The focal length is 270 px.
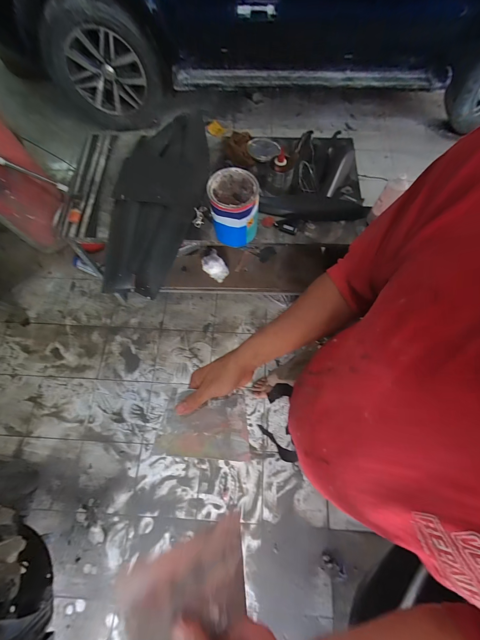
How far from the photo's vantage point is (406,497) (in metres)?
0.23

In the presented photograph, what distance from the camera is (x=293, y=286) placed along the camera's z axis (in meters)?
1.54

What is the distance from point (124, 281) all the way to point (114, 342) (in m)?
0.74

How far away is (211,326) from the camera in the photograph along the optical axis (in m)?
1.63

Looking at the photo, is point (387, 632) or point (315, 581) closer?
point (387, 632)

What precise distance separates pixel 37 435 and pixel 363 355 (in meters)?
1.84

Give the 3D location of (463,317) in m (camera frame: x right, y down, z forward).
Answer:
(0.158, -0.002, 0.188)

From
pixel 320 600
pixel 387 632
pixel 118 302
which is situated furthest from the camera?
pixel 118 302

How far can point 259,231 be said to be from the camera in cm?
109.2

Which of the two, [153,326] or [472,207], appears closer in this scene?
[472,207]

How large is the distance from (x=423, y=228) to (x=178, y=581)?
1.381ft

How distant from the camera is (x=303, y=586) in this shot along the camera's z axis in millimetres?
1166

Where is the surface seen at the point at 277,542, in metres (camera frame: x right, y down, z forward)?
(0.171, 1.017, 1.213)

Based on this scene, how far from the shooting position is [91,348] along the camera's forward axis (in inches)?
64.35

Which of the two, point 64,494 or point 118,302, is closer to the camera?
point 64,494

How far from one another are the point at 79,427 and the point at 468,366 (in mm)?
1732

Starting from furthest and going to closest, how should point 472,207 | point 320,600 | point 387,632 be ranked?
point 320,600
point 387,632
point 472,207

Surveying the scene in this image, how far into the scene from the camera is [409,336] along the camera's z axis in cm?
22.4

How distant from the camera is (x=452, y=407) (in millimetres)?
191

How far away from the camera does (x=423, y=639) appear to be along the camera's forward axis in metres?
0.27

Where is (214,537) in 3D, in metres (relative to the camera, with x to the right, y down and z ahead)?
(-0.030, 0.257, 0.314)

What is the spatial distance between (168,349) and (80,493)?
0.83 m

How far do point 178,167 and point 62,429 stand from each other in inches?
59.97
